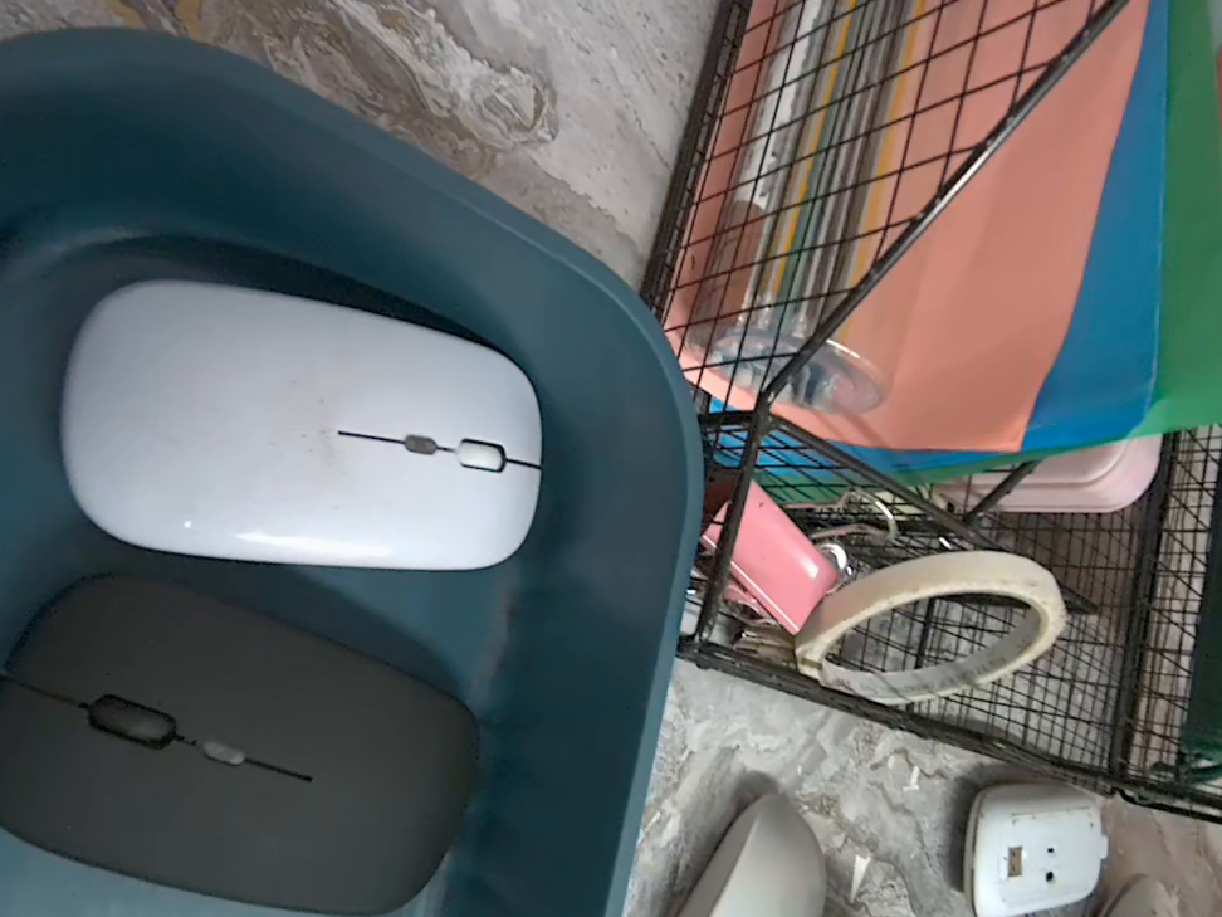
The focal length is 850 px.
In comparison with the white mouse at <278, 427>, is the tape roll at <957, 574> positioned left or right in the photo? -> right
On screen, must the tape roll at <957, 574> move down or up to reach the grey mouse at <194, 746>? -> down
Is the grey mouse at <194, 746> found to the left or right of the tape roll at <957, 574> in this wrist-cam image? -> left
